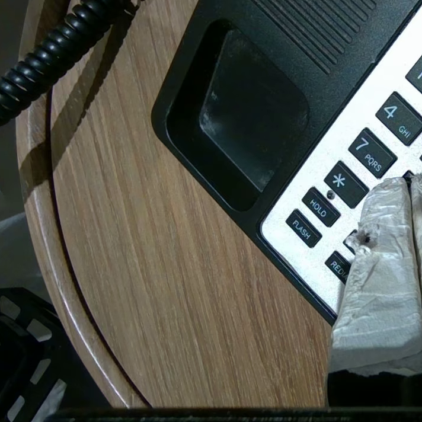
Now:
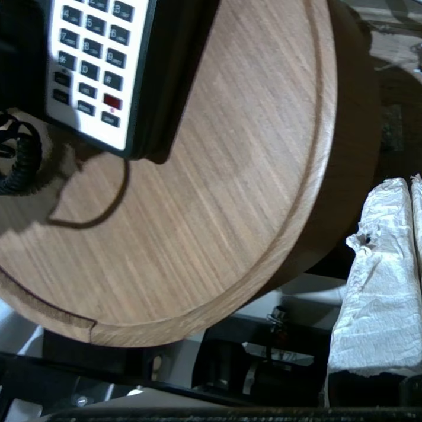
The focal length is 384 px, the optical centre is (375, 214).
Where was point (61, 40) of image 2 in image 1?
[349, 142]
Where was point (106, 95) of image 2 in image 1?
hidden
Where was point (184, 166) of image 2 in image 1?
out of view
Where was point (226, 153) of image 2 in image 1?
out of view
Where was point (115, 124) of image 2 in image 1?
hidden
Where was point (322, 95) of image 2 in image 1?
out of view
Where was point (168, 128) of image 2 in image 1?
out of view
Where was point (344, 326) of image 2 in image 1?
on the gripper
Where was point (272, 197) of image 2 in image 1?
out of view
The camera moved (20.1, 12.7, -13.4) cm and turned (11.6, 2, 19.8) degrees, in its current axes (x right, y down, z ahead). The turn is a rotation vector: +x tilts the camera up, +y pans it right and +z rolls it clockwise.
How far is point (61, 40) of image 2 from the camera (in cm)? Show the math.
In image 1: (349, 142)
Lens distortion: too large to triangulate
Depth ≈ 26.1 cm
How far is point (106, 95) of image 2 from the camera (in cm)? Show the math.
In image 1: hidden, so can't triangulate
Depth ≈ 26.2 cm
